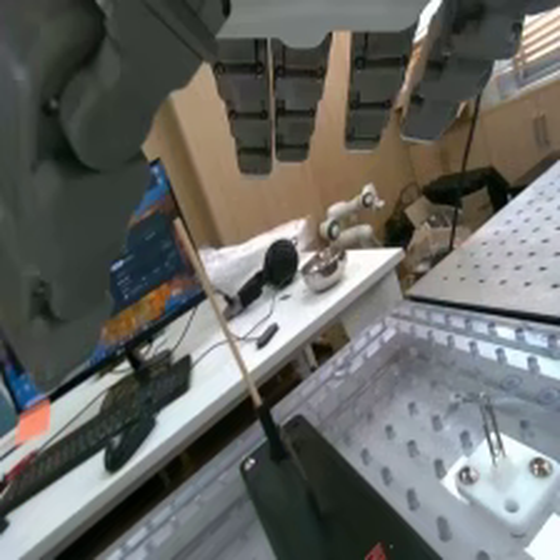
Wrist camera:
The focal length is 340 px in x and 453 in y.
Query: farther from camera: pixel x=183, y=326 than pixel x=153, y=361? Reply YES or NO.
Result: YES
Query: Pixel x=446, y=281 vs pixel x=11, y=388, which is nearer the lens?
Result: Pixel x=446, y=281
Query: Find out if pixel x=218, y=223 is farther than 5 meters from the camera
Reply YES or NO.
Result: NO
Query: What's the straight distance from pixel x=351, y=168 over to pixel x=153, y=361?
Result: 2.52 meters
